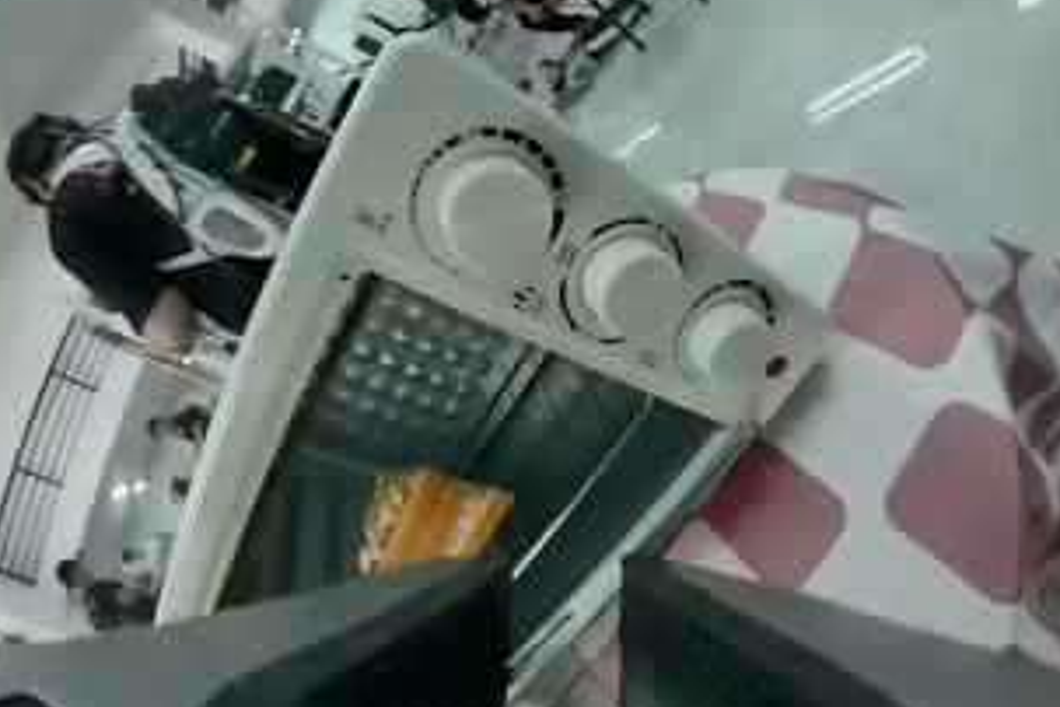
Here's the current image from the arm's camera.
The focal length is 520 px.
What's the minimum gripper opening that fits around the round knob at column 627, row 281 (centimeters)? Roughly is fine. Digits only. Answer: 4
distance camera the round knob at column 627, row 281
I need it in centimeters. Roughly is fine. Digits only. Answer: 19
